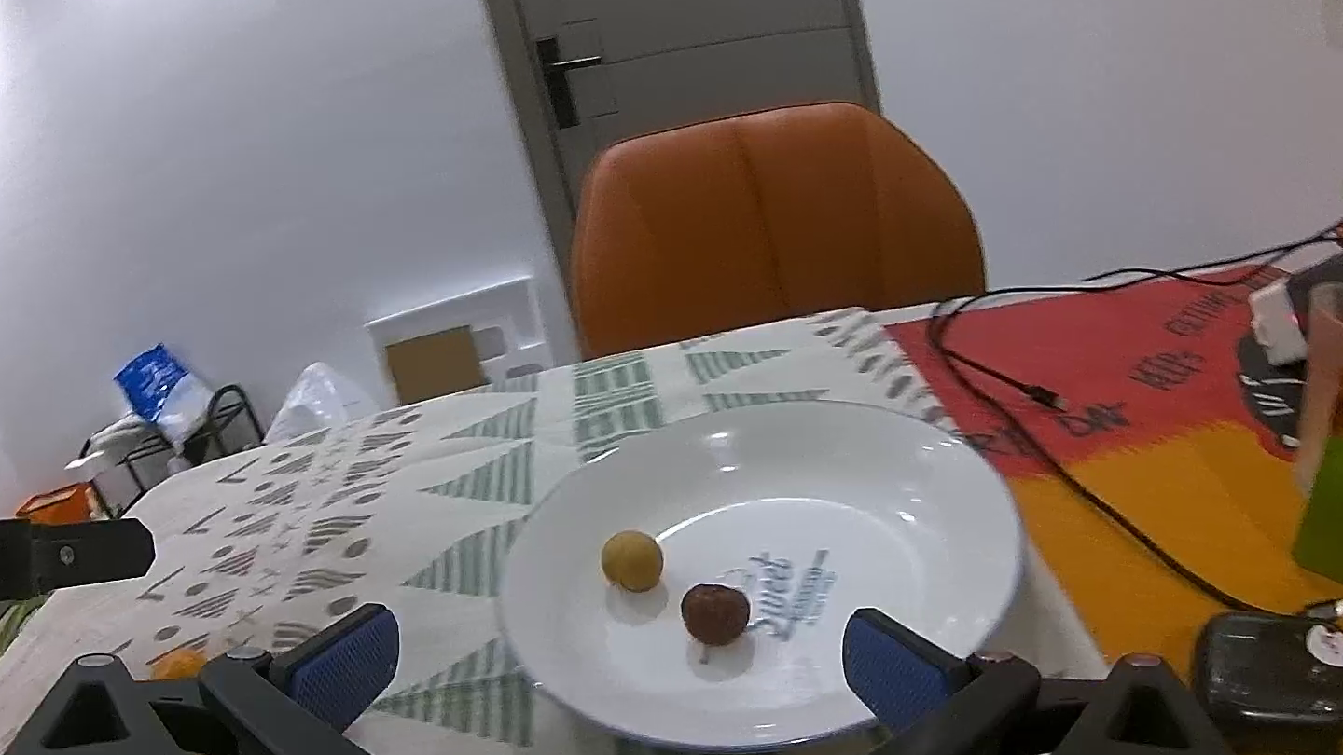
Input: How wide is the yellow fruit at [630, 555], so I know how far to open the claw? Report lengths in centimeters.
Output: about 2.6 centimetres
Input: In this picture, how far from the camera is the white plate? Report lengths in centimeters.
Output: about 31.3 centimetres
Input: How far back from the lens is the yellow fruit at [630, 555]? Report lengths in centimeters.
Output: about 29.0 centimetres
